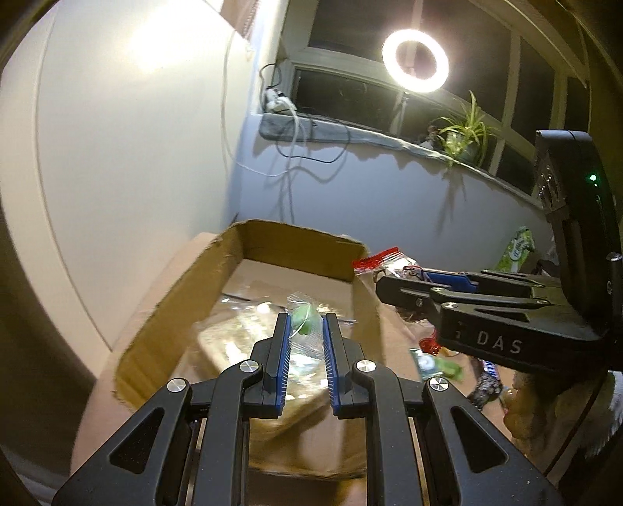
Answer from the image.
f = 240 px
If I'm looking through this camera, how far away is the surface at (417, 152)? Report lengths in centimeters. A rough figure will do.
64
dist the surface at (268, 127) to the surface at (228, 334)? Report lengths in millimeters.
605
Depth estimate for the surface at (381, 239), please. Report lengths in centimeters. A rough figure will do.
81
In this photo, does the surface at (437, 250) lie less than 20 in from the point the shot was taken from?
no
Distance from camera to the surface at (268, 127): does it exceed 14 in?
yes
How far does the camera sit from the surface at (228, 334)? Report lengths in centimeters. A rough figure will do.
18
